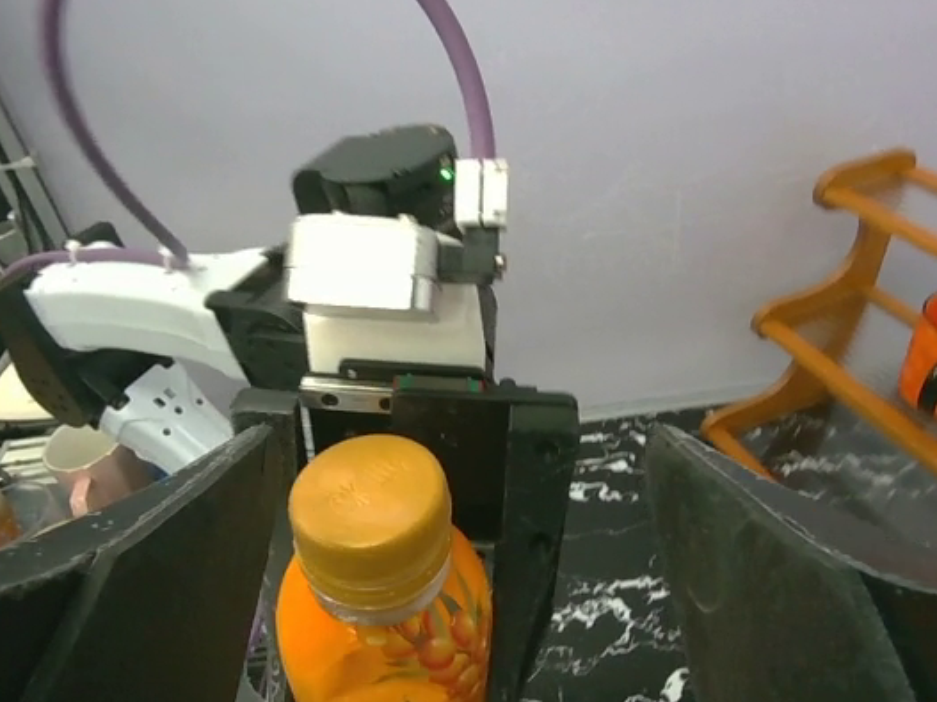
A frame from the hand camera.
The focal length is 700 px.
Q: Is the rack seen at x=854, y=189 closest to the left or right edge of the photo?
a) left b) right
A: b
Q: Turning the camera which way, left or right, would fail to move the rack seen at x=854, y=189 toward the centre of the frame?
a) right b) left
A: b
